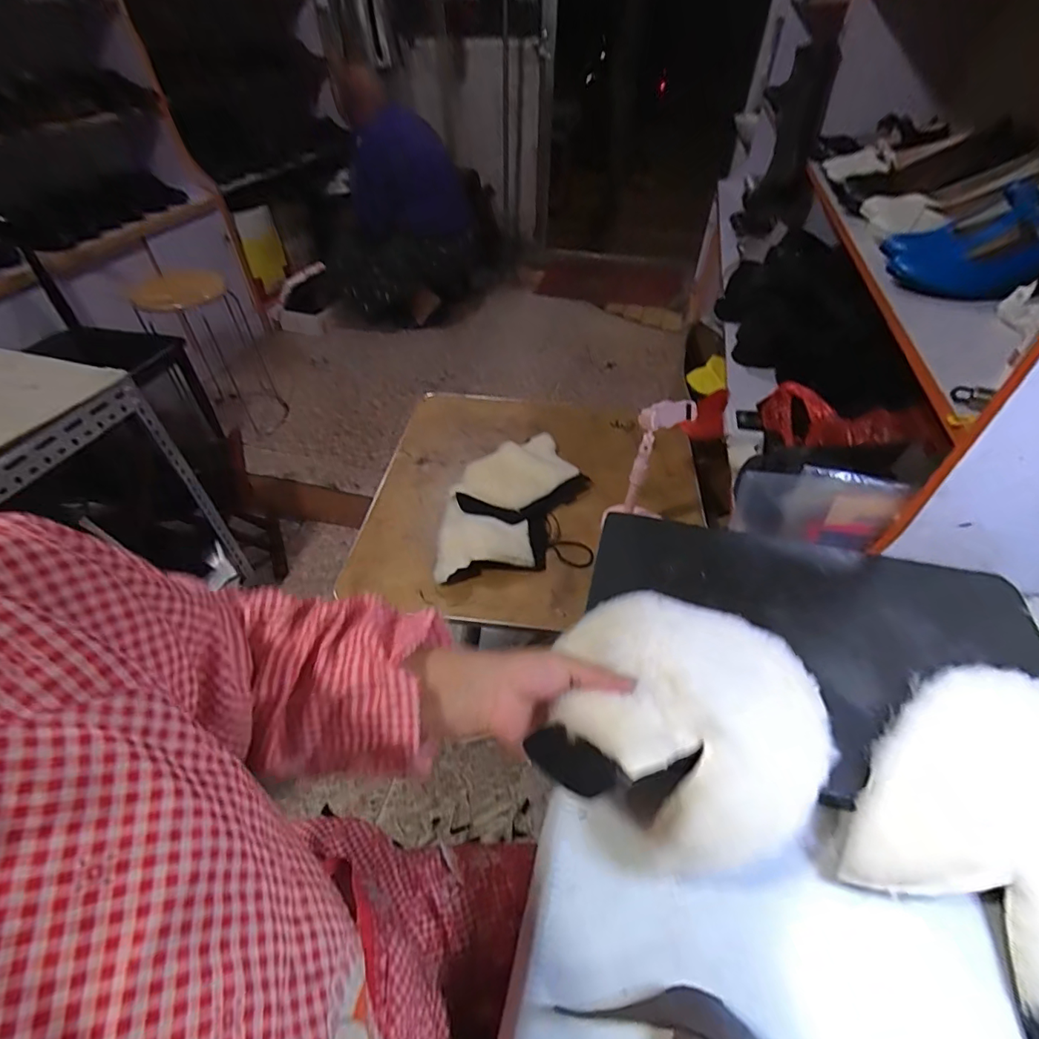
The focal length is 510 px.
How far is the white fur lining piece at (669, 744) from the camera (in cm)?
36.7
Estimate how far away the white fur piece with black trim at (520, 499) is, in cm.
90.9
